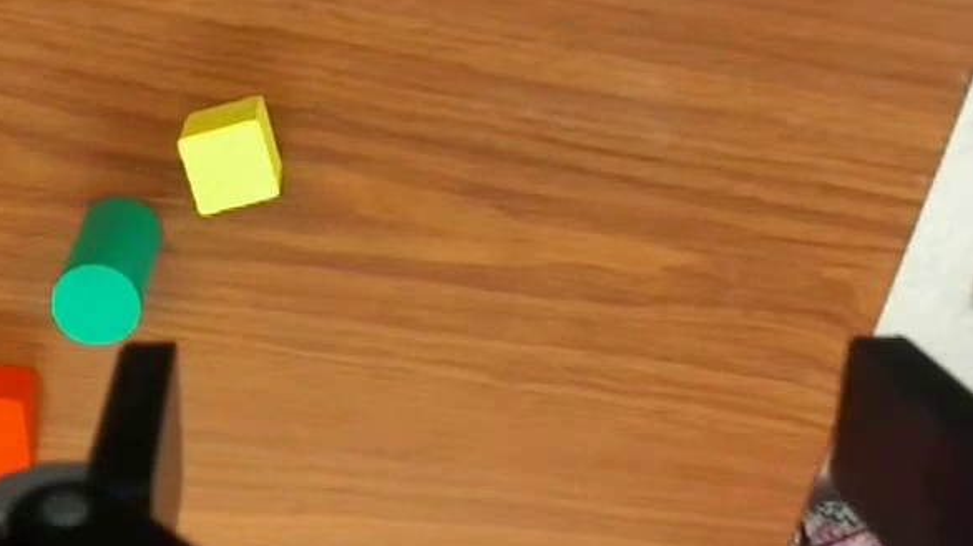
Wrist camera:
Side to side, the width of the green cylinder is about 27 mm.
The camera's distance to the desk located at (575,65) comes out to 427 mm.
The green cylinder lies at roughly 394 mm from the camera.
